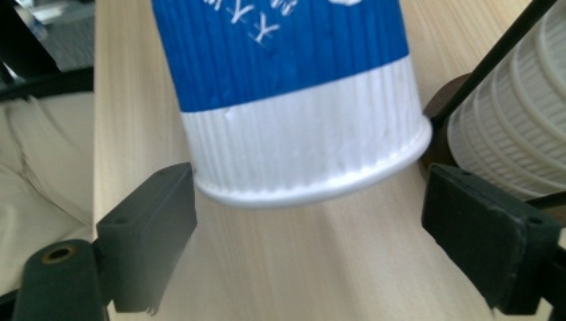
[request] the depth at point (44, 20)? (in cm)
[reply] It's about 109.7 cm away.
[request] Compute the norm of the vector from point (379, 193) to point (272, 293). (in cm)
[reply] Somewhere around 8.8 cm.
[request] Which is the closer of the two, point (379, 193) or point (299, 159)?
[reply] Point (299, 159) is nearer the lens.
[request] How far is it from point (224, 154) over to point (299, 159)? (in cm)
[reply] They're about 1.9 cm apart.
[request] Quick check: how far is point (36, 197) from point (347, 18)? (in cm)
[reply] Roughly 34.0 cm in a straight line.
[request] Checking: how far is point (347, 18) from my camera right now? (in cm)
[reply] Somewhere near 6.0 cm.
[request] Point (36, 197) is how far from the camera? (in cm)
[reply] Roughly 27.9 cm.
